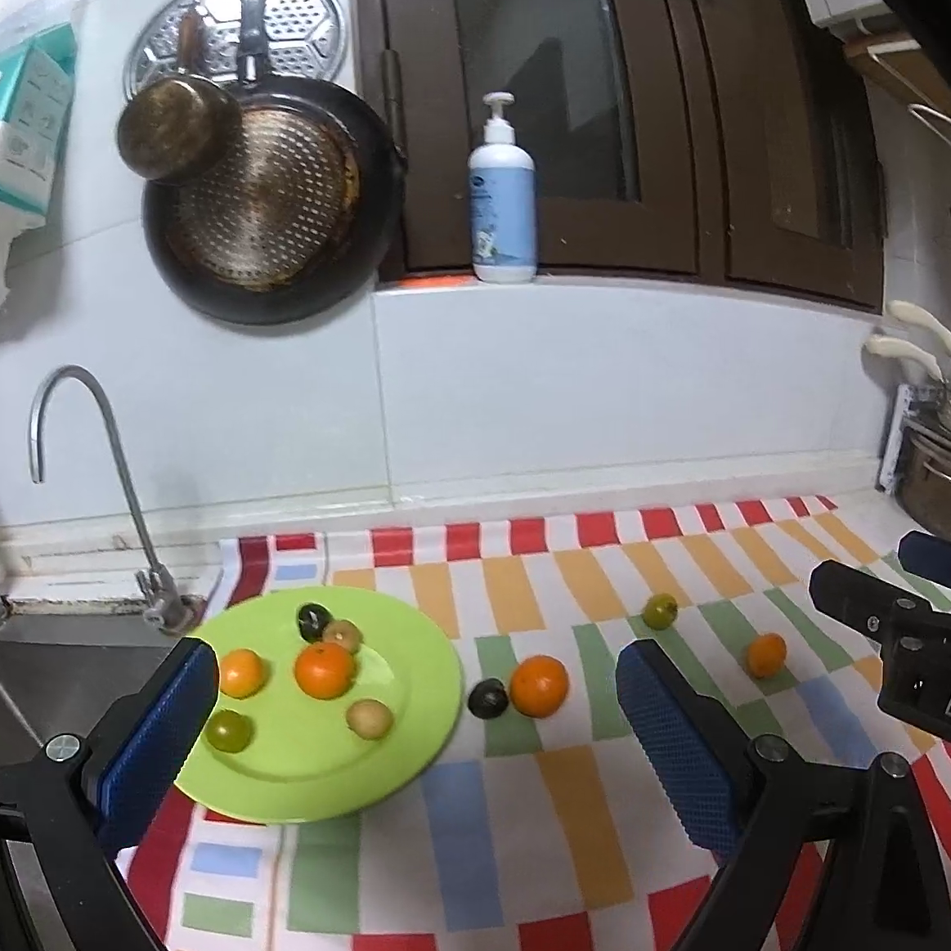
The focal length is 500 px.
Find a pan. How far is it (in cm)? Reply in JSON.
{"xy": [284, 229], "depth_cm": 34.2}
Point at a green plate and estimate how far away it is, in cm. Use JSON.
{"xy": [302, 768], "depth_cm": 27.1}
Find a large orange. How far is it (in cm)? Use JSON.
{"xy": [325, 668], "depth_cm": 31.5}
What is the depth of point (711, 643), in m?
0.337
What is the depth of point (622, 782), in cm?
24.6
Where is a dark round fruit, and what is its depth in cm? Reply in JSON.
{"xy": [488, 697], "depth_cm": 29.8}
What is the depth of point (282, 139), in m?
0.304
